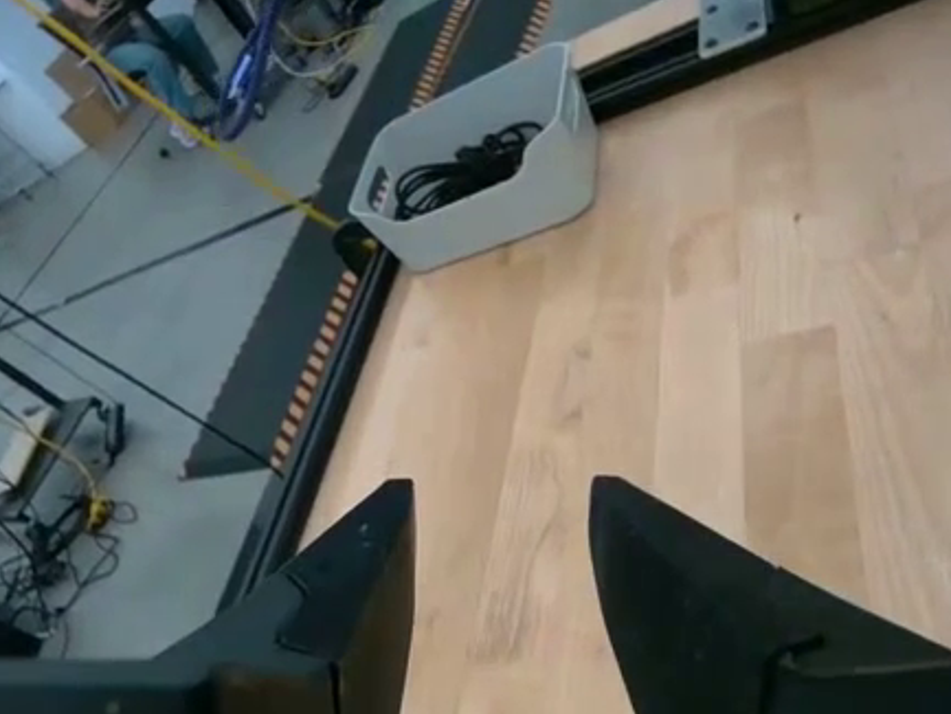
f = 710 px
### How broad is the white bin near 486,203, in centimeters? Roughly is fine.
The white bin near 486,203 measures 21 cm across.

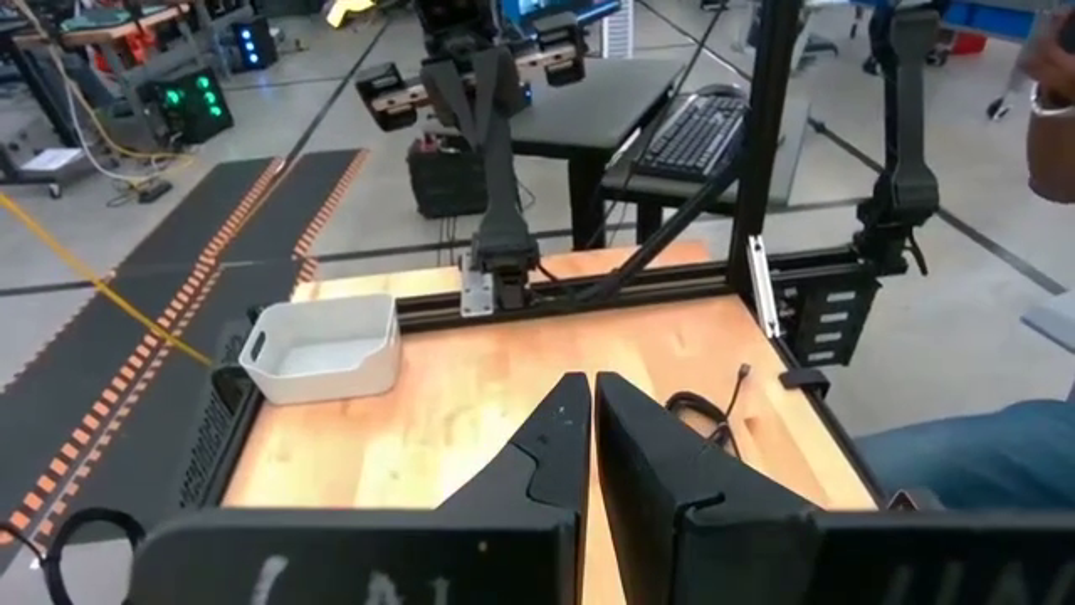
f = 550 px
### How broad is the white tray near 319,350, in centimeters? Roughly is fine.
The white tray near 319,350 measures 21 cm across.

